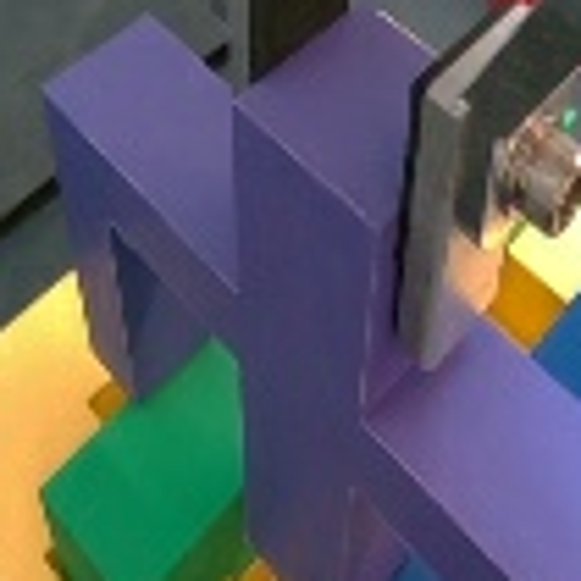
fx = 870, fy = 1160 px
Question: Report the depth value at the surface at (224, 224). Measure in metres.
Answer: Approximately 0.171 metres.

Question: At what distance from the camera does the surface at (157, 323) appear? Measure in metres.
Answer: The depth is 0.222 metres.

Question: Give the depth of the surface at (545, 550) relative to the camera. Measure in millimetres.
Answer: Around 134 millimetres.

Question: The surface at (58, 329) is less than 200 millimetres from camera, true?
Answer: No.

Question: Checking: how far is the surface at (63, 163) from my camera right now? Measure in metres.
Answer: Close to 0.199 metres.

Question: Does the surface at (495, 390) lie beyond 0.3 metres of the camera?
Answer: No.

